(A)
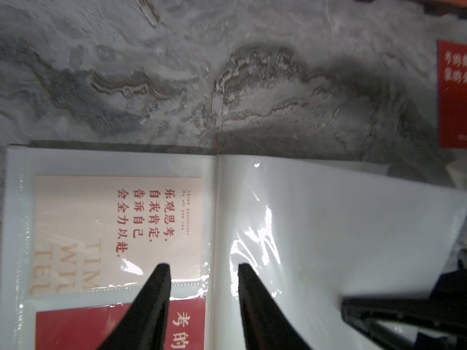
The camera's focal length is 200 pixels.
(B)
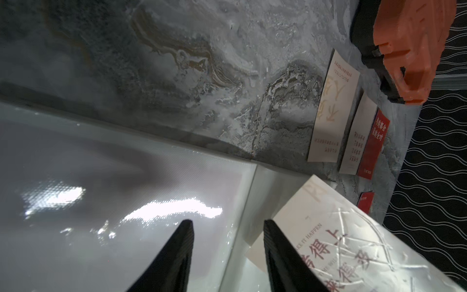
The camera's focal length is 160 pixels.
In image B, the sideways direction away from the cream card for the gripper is left.
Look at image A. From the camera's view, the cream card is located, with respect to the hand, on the left.
